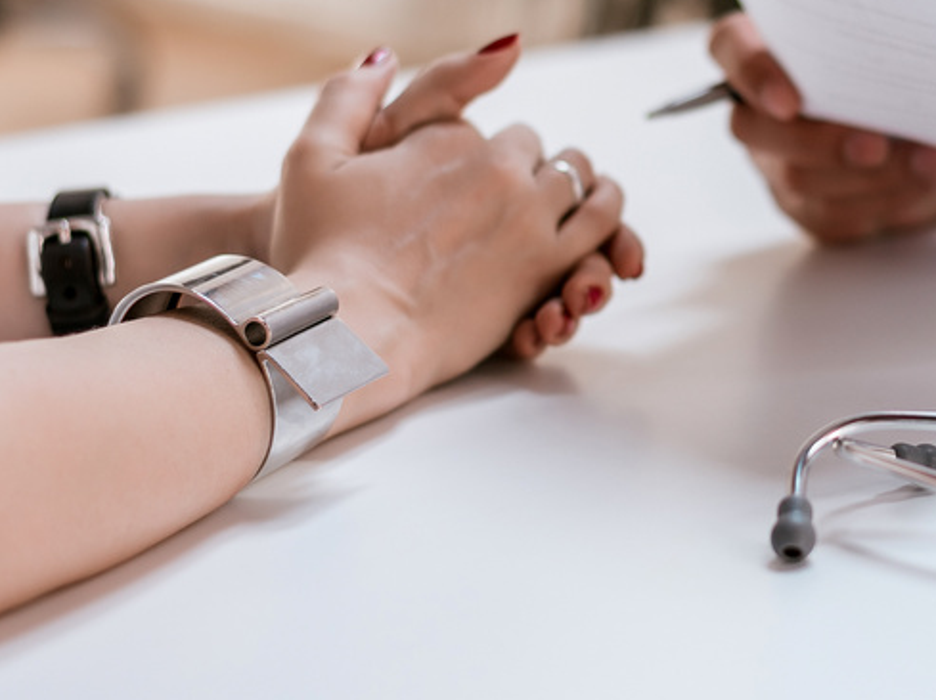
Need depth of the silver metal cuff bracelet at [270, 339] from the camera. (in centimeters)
78.1 centimeters

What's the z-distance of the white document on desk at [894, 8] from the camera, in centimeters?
86.9 centimeters

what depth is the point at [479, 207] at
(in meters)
0.886 meters

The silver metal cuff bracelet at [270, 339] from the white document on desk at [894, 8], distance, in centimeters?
22.9 centimeters

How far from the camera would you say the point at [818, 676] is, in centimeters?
67.1 centimeters

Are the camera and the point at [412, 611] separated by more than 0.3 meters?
Yes

